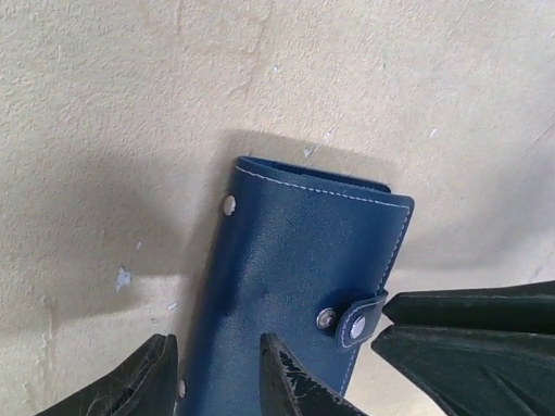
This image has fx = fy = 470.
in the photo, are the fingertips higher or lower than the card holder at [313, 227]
lower
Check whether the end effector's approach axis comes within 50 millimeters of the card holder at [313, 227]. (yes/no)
yes
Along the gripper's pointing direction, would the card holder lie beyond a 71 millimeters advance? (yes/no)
no
